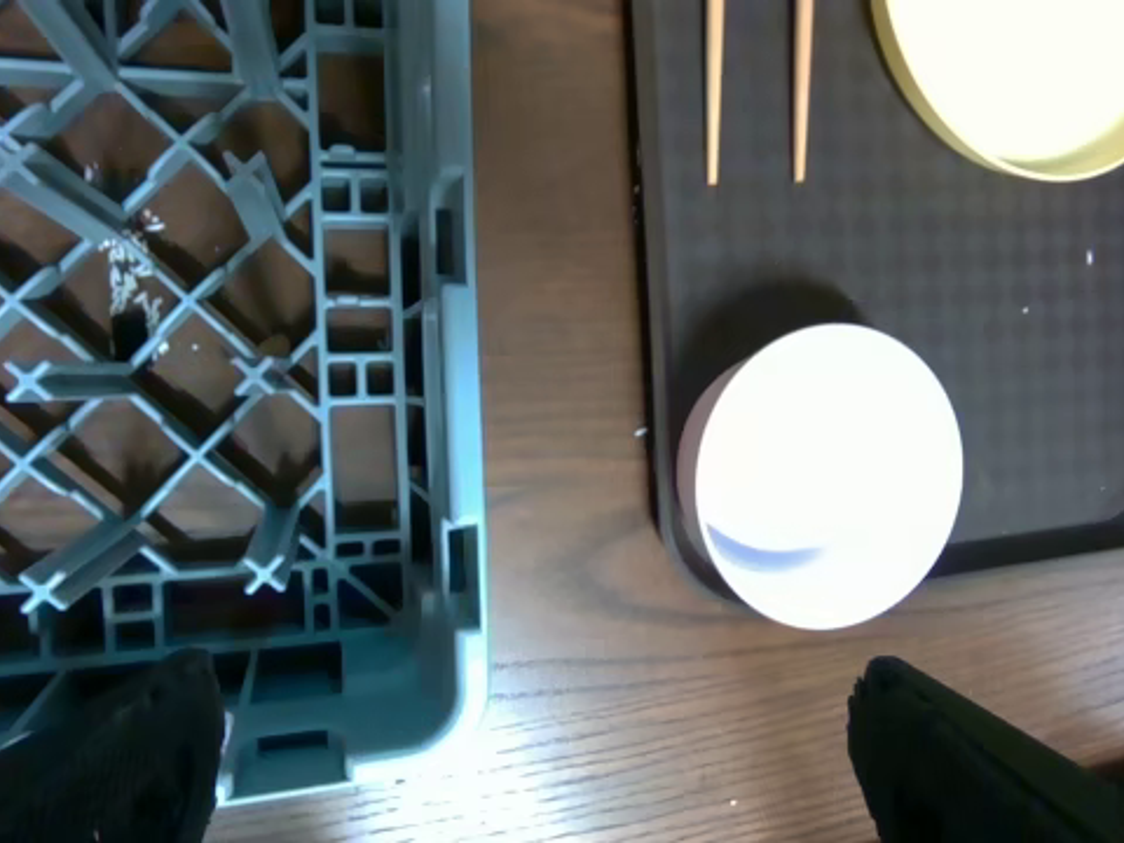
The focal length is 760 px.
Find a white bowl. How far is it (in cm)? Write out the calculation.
Pixel: (818, 478)
Opposite edges: (709, 556), (946, 397)
Size in pixels = sqrt((946 - 709)^2 + (556 - 397)^2) = 285 px
True size ≈ 11.6 cm
Depth = focal length * true size / size in pixels = 760 * 11.6 / 285 = 30.9 cm
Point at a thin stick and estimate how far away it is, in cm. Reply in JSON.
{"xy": [713, 127], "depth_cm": 32.2}
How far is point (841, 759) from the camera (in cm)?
36.0
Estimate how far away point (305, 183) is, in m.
0.28
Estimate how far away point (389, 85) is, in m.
0.28
